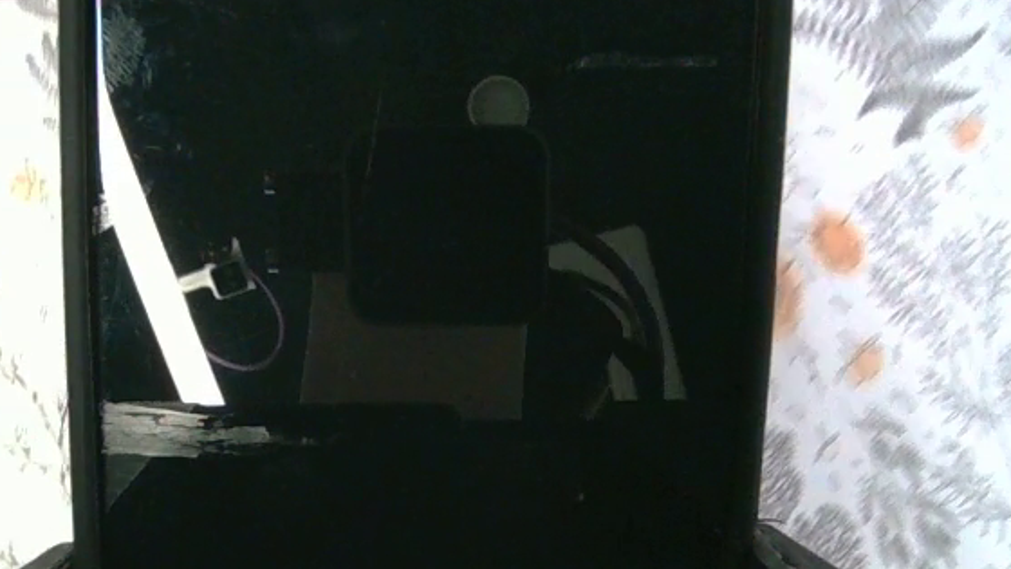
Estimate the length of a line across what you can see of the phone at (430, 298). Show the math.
Real span ≈ 7.4 cm
Edge pixels: (67, 298), (768, 298)
Span in pixels = 768 - 67 = 701 px
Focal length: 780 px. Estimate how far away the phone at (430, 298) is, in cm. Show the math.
Distance = focal length · real span / span in pixels = 780 · 7.4 / 701 = 8.2 cm
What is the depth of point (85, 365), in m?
0.080
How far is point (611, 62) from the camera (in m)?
0.080
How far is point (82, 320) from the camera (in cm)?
8.1
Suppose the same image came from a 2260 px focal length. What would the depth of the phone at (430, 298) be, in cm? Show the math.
Distance = focal length · real span / span in pixels = 2260 · 7.4 / 701 = 23.9 cm
